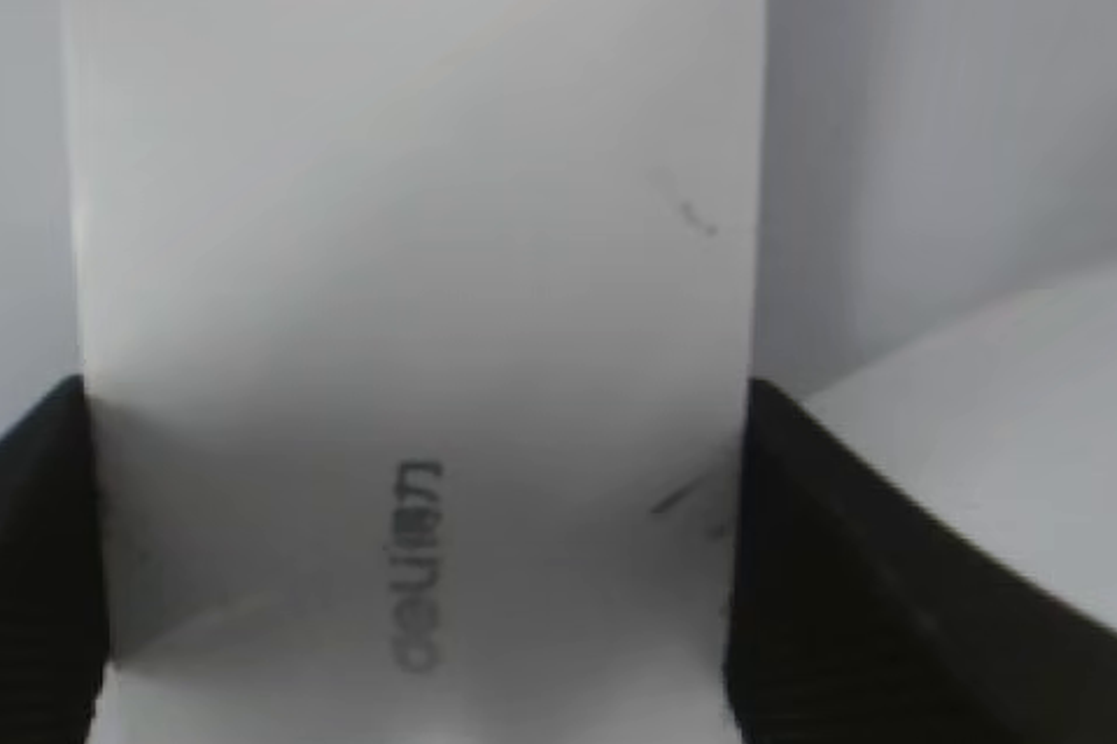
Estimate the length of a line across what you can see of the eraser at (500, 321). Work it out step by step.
Actual span: about 6.1 cm
Edges: (80, 321), (752, 321)
Span in the image = 752 - 80 = 672 px
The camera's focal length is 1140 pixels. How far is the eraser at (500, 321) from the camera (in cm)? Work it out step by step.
Depth = focal length * actual span / span in the image = 1140 * 6.1 / 672 = 10.3 cm
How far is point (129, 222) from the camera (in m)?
0.10
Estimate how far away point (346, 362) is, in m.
0.10
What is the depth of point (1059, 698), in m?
0.07
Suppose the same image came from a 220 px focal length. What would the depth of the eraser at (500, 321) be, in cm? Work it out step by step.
Depth = focal length * actual span / span in the image = 220 * 6.1 / 672 = 2.0 cm
